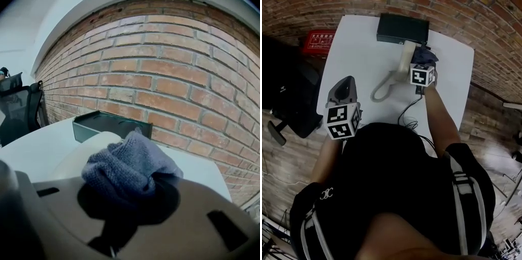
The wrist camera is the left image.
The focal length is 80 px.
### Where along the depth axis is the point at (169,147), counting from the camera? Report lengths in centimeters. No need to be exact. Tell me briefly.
Seen from the camera, the point at (169,147) lies at a depth of 28 centimeters.

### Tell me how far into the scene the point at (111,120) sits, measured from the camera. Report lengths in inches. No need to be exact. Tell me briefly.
From where the picture was taken, the point at (111,120) is about 11 inches away.

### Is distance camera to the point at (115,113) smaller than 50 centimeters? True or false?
True.

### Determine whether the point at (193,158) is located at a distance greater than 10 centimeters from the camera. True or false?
True.

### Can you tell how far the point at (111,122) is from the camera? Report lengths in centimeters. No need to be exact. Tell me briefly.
The point at (111,122) is at a depth of 25 centimeters.

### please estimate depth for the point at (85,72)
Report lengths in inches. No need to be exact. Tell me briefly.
Measured from the camera, the point at (85,72) is 12 inches away.

